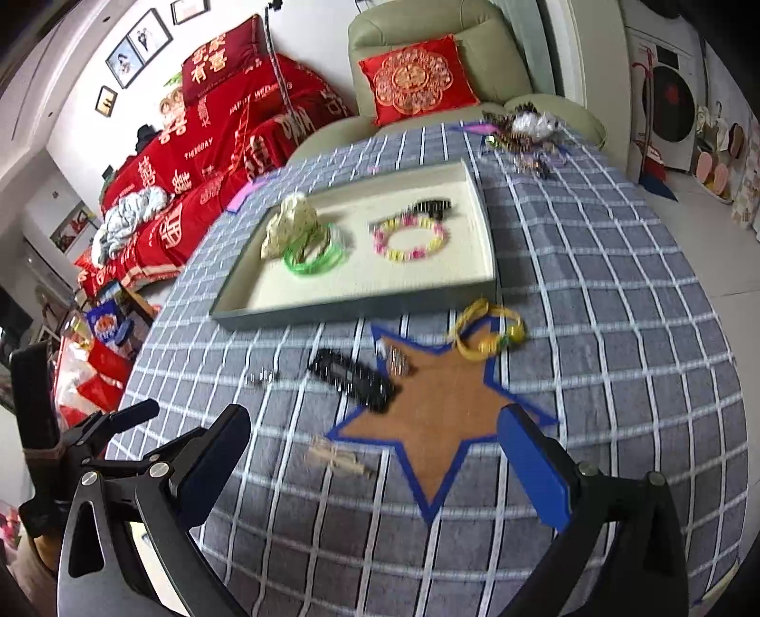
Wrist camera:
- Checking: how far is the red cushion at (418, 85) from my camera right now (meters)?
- 0.798 meters
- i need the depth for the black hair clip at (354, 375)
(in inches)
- 8.7 inches
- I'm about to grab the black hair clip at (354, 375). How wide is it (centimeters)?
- 2.9 centimeters
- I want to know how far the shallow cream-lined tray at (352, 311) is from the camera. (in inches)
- 9.6 inches
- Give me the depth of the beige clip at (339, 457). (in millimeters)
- 192 millimeters
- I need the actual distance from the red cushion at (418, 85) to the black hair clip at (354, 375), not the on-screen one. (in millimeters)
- 1099 millimeters
